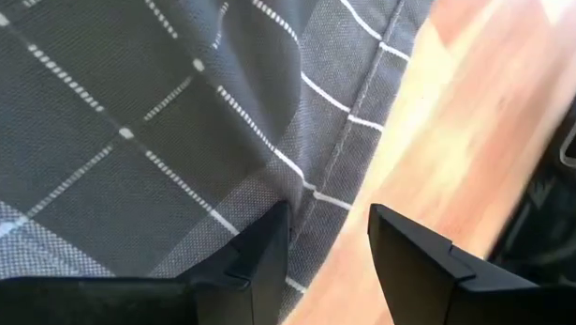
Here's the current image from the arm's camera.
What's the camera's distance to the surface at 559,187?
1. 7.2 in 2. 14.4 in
1
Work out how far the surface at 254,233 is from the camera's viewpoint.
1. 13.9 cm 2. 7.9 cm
2
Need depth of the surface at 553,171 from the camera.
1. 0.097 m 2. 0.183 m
2
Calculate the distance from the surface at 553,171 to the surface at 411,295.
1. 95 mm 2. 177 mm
2
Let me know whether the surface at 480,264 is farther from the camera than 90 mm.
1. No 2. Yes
1
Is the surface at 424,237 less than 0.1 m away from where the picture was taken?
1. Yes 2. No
1
